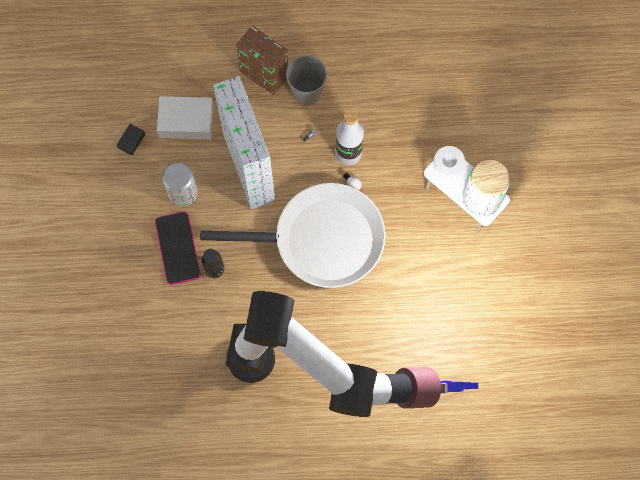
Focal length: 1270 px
camera depth of the box at (245, 142): 2.58 metres
camera-to-jar at (486, 187) distance: 2.61 metres
the bottle at (212, 263) camera depth: 2.72 metres
